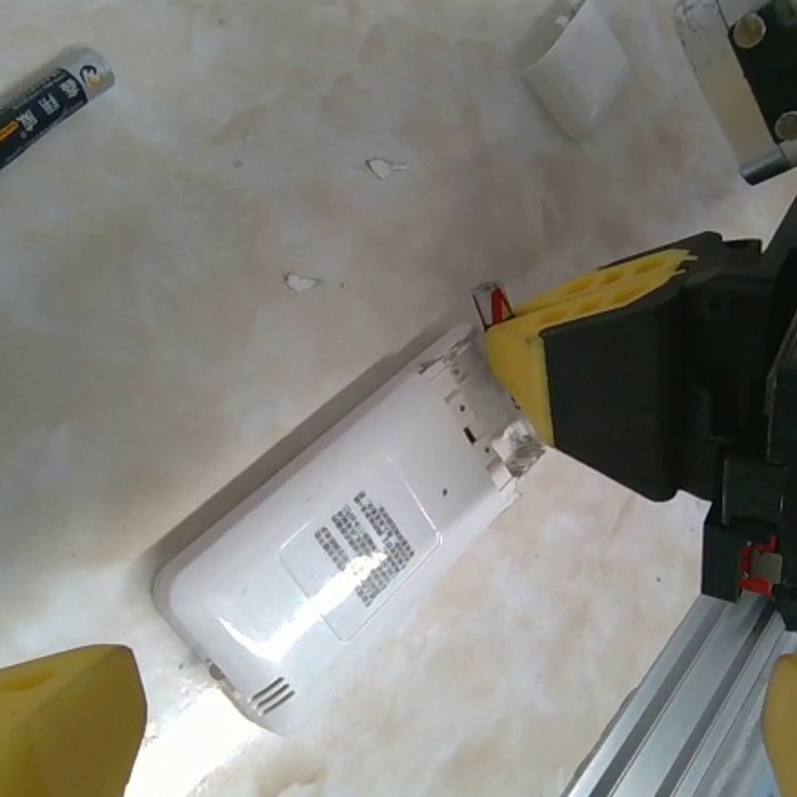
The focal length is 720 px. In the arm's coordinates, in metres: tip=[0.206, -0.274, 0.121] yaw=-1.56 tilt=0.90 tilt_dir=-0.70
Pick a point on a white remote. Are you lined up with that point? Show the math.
White remote: pixel (341, 566)
Going straight down, the gripper lands at: (187, 626)
Gap right in the picture ≈ 0.036 m
Gap up in the picture ≈ 0.015 m
Picture right, in the arm's axes = (cos(yaw), sin(yaw)) = (cos(-1.56), sin(-1.56)) = (0.011, -1.000)
Picture up, in the arm's axes = (-sin(yaw), cos(yaw)) = (1.000, 0.011)
Move = gap right · picture right + gap up · picture up = 0.036 · (0.011, -1.000) + 0.015 · (1.000, 0.011) = (0.015, -0.036) m
Target = tip + move = (0.206, -0.274) + (0.015, -0.036) = (0.221, -0.310) m
Length of the move = √(0.015² + (-0.036)²) = 0.039 m
Lined up (within 0.02 m)? 0.039 ≥ 0.02, so no
